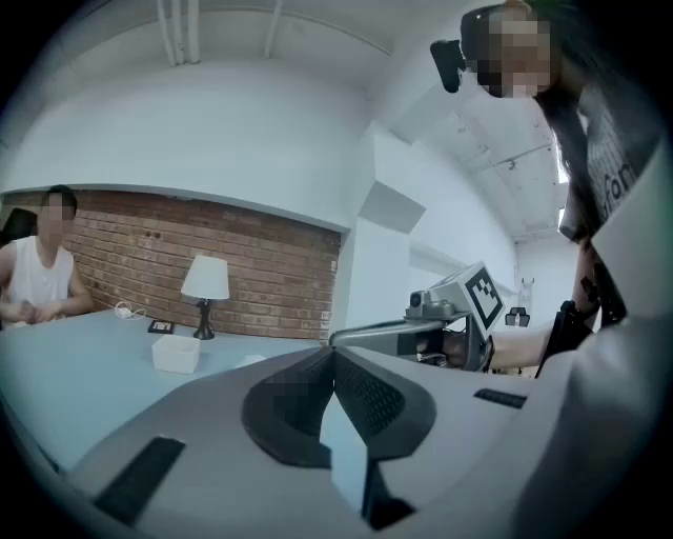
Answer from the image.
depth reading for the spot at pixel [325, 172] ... 876 mm
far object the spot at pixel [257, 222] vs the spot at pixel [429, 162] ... the spot at pixel [429, 162]
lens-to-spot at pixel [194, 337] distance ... 536 mm
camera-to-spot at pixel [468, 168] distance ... 1867 mm
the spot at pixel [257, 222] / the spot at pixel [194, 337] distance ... 663 mm
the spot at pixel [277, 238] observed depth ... 865 mm
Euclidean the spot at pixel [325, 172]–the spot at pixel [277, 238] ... 497 mm
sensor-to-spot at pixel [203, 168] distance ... 597 mm
